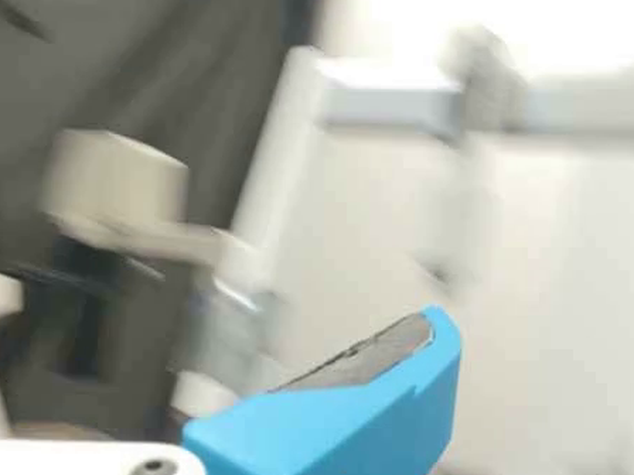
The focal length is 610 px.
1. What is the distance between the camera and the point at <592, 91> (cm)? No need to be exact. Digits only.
41
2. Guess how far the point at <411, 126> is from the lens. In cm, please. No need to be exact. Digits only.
47
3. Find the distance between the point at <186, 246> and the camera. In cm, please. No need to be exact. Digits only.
47
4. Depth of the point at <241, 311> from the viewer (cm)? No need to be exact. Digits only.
41
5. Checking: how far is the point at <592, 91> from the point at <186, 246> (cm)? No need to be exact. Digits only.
31
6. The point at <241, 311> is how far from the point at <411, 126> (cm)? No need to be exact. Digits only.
19
